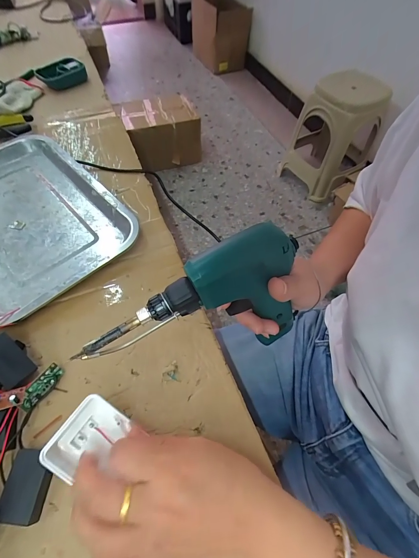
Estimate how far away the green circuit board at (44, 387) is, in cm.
26.6
